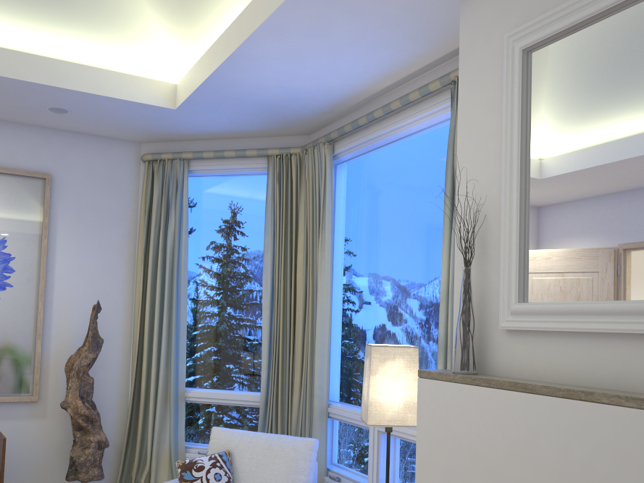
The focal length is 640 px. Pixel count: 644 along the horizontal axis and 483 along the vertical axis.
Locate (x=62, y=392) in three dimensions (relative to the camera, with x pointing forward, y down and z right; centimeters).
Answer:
(408, 98, -169)

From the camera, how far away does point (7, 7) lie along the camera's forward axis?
333 cm

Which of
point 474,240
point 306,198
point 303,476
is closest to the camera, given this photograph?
point 474,240

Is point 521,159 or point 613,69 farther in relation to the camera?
point 521,159

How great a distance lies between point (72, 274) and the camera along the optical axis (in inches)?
165

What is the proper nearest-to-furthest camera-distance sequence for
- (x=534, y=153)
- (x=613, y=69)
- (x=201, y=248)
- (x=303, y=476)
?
(x=613, y=69), (x=534, y=153), (x=303, y=476), (x=201, y=248)

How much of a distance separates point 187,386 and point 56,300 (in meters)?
1.02

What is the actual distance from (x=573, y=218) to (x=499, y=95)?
54 centimetres

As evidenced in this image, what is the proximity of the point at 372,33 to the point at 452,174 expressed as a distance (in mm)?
676

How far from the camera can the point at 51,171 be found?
4.20 m

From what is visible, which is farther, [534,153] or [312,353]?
[312,353]

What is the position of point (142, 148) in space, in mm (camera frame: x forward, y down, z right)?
(4501, -642, -1250)

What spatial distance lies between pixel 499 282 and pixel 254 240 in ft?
8.05

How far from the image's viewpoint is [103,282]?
4281 millimetres

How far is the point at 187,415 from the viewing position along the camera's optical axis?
417 cm

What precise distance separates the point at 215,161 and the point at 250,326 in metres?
1.13

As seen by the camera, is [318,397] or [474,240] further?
[318,397]

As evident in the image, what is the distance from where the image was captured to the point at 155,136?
14.2 feet

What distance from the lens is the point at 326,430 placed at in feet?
12.0

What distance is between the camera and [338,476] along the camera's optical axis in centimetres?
352

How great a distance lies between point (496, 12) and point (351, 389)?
2.18 m

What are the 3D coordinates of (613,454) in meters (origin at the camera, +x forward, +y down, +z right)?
(1.52, 0.51, 0.70)

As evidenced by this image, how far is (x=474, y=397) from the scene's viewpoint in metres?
1.95
